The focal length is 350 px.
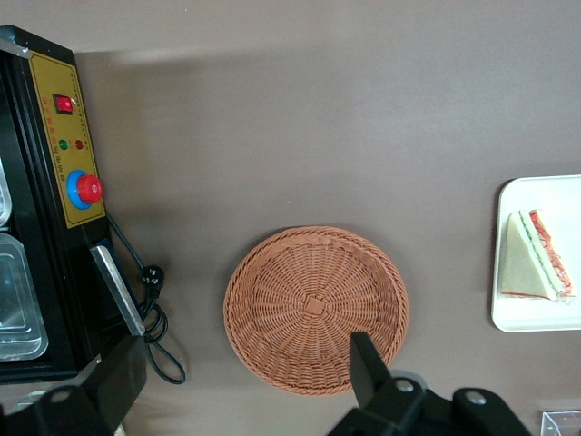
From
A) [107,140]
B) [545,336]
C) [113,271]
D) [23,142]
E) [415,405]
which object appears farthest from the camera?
[545,336]

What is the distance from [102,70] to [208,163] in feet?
0.70

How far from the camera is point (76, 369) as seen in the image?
1.630 ft

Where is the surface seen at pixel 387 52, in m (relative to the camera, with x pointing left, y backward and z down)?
(-0.140, -0.522, -0.254)

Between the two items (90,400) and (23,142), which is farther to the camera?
(23,142)

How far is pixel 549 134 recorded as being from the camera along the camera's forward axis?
0.54 meters

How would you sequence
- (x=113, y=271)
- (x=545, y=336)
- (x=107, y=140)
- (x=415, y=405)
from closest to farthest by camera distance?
(x=415, y=405)
(x=113, y=271)
(x=107, y=140)
(x=545, y=336)

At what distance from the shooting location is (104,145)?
0.56 metres

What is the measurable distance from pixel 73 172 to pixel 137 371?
461mm

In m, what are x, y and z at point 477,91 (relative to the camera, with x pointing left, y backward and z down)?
(-0.279, -0.530, -0.199)

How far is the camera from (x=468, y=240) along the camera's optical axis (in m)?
0.58

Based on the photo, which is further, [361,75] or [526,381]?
[526,381]

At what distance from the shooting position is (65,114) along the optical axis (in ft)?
1.63

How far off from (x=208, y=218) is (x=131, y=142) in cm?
17.2

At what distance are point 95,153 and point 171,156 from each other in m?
0.12

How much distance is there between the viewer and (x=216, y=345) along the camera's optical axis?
634 mm

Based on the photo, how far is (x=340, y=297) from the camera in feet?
1.94

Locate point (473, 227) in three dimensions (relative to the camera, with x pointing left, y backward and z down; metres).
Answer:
(-0.296, -0.575, 0.008)

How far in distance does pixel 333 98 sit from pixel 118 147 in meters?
0.35

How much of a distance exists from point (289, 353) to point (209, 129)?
403mm

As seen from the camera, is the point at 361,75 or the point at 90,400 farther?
the point at 361,75

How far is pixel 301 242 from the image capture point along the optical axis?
1.836 ft

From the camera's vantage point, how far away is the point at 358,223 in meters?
0.58
